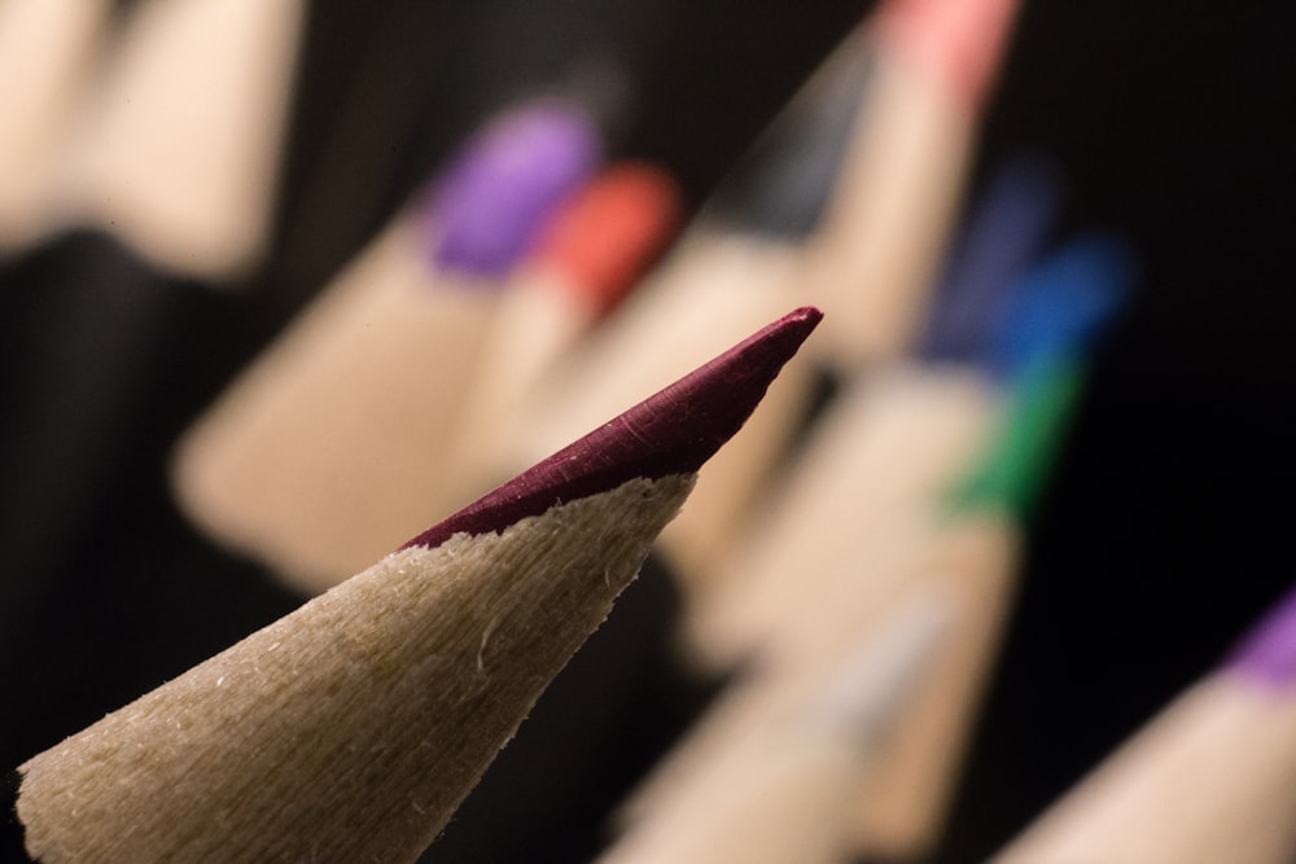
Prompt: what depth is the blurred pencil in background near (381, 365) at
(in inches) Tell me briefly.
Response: Estimated at 2.0 inches.

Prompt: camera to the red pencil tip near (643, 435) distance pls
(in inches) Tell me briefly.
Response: It's 1.1 inches away.

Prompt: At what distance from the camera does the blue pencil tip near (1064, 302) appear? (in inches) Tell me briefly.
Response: Roughly 2.1 inches.

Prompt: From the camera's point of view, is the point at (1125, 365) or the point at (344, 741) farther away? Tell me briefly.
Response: The point at (1125, 365) is farther.

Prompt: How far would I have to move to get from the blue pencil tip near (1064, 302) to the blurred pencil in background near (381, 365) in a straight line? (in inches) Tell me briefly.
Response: Approximately 1.1 inches.

